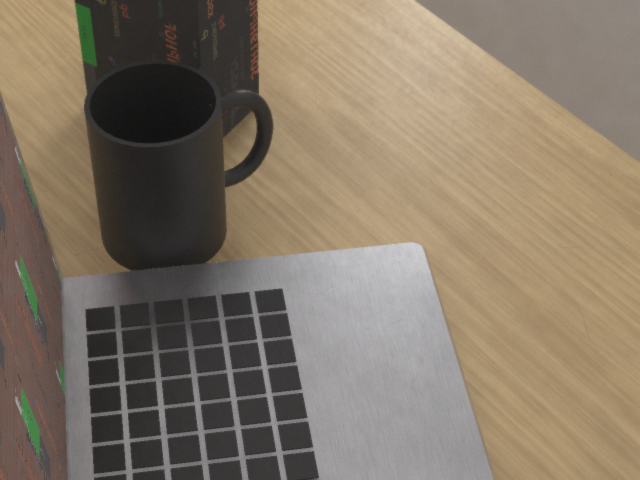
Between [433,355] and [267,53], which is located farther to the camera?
[267,53]

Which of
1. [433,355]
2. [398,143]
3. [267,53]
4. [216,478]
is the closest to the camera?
[216,478]

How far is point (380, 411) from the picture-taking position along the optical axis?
0.70 meters

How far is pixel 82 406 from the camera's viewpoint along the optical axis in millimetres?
697

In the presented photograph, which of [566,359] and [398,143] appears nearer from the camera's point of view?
[566,359]

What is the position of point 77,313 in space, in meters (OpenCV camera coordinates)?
(-0.135, 0.041, 0.742)

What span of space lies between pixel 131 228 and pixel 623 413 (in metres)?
0.29

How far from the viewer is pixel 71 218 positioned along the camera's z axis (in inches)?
32.00

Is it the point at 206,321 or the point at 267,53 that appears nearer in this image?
the point at 206,321

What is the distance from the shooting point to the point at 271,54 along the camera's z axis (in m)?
0.93

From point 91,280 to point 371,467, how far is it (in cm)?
20.1

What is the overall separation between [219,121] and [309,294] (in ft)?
0.36

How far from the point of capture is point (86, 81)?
87.6 centimetres

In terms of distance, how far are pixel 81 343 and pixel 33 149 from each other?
0.595 ft

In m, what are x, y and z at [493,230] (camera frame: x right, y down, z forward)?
(0.106, -0.006, 0.812)

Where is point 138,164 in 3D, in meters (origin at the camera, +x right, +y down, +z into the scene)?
(-0.098, -0.041, 0.719)

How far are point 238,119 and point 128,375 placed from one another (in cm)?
22.9

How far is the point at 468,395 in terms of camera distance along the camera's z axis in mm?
707

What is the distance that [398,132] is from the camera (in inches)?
34.48

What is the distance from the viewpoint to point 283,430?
68.7 cm

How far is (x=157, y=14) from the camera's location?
797 mm

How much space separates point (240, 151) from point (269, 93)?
6.2 centimetres

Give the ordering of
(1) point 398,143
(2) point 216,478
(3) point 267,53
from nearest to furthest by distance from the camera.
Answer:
1. (2) point 216,478
2. (1) point 398,143
3. (3) point 267,53
